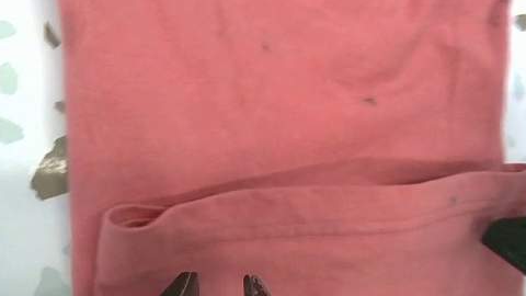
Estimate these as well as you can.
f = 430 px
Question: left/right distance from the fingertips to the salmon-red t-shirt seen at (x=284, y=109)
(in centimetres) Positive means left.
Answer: -2.6

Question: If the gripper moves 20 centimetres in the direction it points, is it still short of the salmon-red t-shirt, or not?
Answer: No.

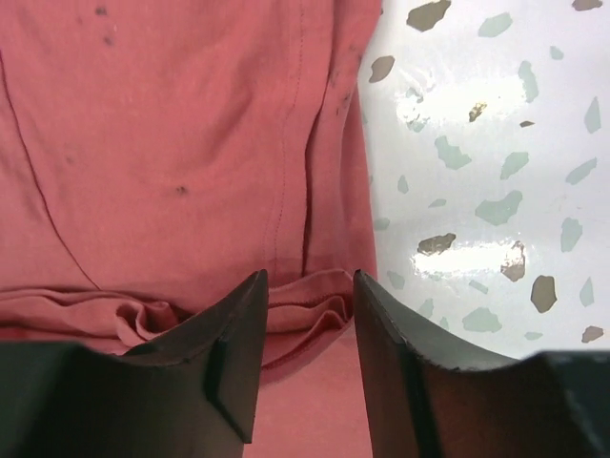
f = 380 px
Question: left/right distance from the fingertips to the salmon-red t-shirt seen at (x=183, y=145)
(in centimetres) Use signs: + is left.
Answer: +6.6

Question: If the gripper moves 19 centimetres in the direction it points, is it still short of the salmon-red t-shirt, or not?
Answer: No.

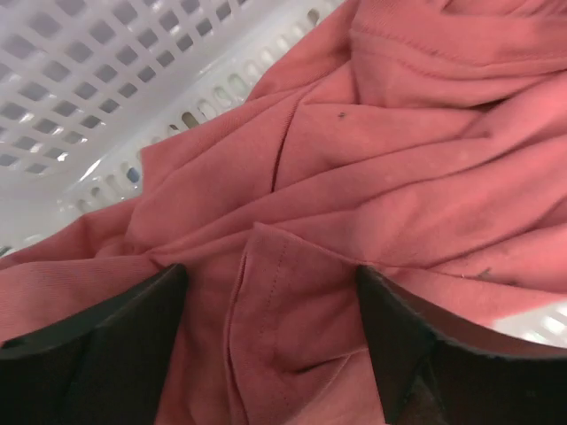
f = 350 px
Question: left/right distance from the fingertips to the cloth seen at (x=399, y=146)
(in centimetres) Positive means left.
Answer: -5.3

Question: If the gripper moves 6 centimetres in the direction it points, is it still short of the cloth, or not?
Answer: No.

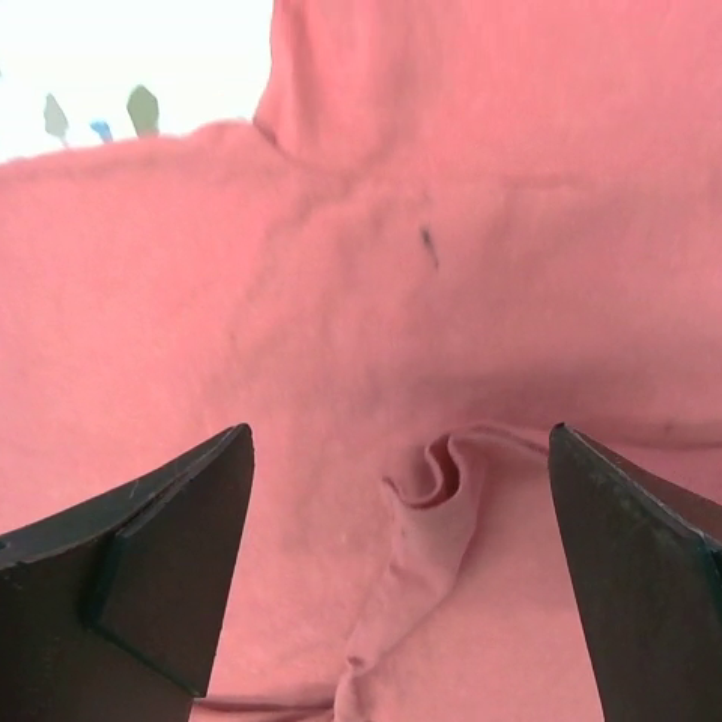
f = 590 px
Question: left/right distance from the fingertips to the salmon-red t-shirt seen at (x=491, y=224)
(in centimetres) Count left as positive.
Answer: -2.9

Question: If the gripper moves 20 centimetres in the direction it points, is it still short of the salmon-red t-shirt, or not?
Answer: No.

